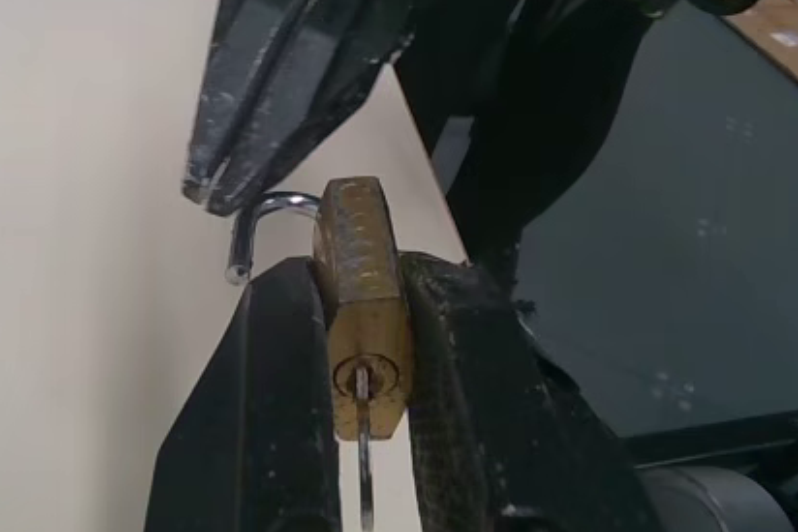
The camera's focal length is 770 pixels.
<question>From end to end, how long is the brass padlock @ 361,306, in meters? Digits only.</question>
<answer>0.033</answer>
<question>What's the camera's distance to the brass padlock @ 361,306, in meters? Digits only.</question>
<answer>0.085</answer>
